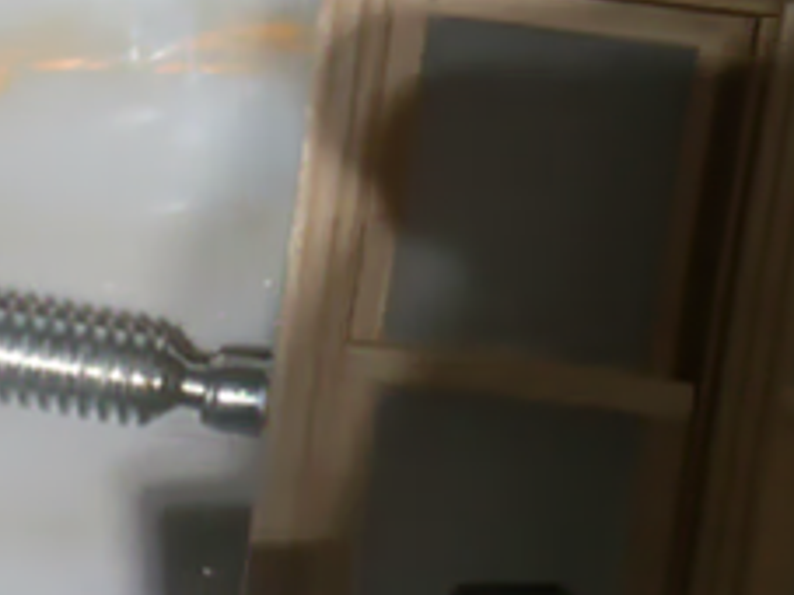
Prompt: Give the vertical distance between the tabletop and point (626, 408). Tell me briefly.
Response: Its height is 0.023 meters.

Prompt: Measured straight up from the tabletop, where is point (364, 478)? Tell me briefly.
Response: Its height is 0.021 meters.

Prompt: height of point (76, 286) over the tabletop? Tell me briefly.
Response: Its height is 0.000 meters.

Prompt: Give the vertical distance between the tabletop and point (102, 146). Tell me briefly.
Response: It's 0.000 meters up.

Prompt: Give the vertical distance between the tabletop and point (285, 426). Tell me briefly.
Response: It's 0.026 meters up.

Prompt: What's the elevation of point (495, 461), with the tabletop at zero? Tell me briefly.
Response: Its height is 0.017 meters.

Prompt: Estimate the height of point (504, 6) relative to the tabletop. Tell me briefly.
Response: Its height is 0.017 meters.

